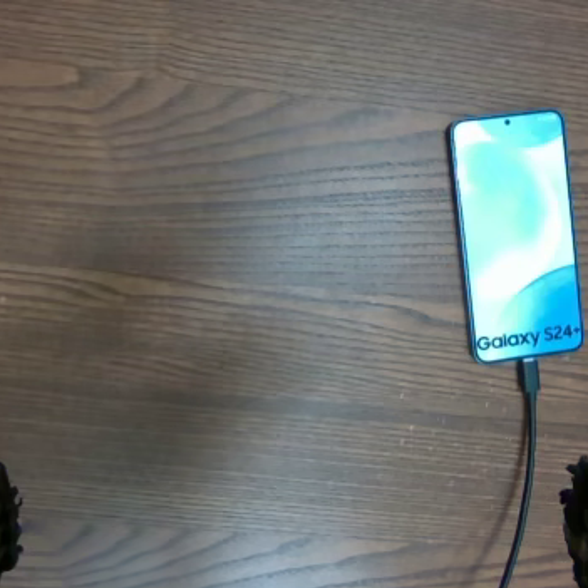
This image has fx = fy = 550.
**Question:** How long is the slim light-blue-screened smartphone please? A rough figure will do. Spell it out.
**Answer:** fifteen centimetres

**Question:** In the real world, how wide is the slim light-blue-screened smartphone? A rough figure will do. Spell it out.
**Answer:** seven centimetres

